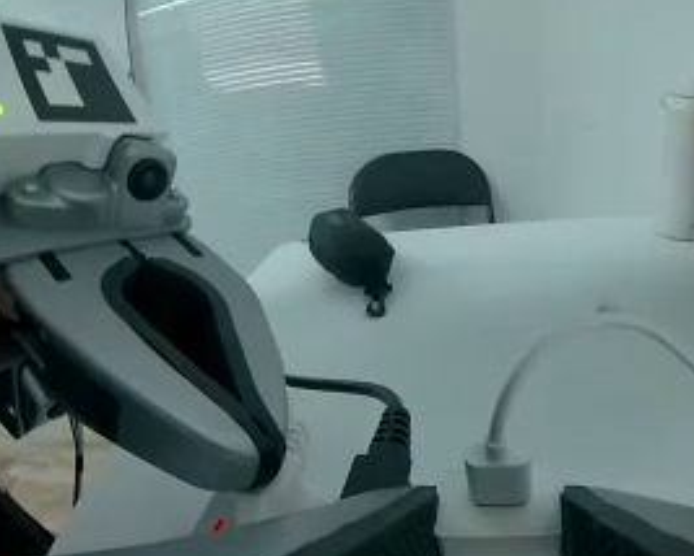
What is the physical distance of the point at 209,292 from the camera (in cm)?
17.3

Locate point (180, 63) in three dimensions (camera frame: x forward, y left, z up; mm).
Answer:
(1403, 641, 751)

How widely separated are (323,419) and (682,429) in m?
0.229

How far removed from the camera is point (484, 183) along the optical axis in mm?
1247

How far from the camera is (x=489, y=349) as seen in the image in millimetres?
280

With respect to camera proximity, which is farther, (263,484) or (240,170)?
(240,170)

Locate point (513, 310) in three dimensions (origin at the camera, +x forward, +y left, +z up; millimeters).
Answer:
(320, -142, -28)

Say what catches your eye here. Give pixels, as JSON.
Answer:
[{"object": "white USB cable", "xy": [497, 474]}]

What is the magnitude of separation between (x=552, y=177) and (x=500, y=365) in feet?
2.881

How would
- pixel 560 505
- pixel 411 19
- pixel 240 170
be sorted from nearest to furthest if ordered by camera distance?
pixel 560 505 → pixel 411 19 → pixel 240 170

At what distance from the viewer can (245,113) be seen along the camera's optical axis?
4.612 ft

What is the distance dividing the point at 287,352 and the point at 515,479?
0.268 metres

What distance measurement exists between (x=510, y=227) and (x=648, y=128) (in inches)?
10.90

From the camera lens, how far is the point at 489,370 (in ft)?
0.851

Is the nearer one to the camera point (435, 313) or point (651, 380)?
point (651, 380)

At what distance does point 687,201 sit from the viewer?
0.349m

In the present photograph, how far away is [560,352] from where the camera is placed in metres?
0.255

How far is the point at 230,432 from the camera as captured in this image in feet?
0.402
